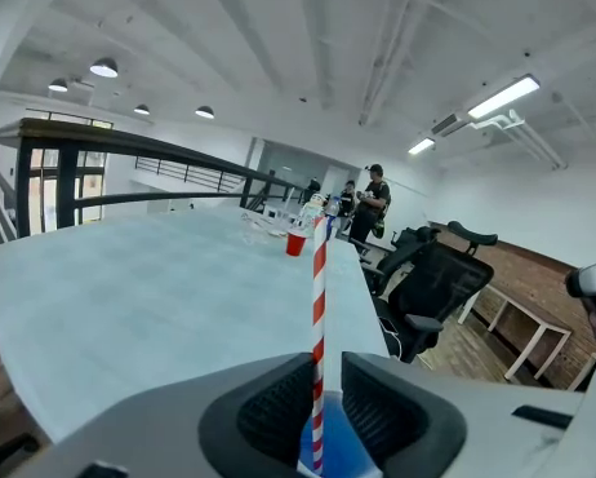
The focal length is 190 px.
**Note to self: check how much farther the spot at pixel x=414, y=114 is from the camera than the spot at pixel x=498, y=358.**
2.11 metres

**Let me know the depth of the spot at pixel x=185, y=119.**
5.61 metres

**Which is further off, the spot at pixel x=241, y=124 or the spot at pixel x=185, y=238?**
the spot at pixel x=241, y=124

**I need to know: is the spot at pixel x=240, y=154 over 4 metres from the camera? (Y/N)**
Y

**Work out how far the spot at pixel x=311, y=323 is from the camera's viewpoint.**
0.35 metres

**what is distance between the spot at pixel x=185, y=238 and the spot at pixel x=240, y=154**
6.02 metres

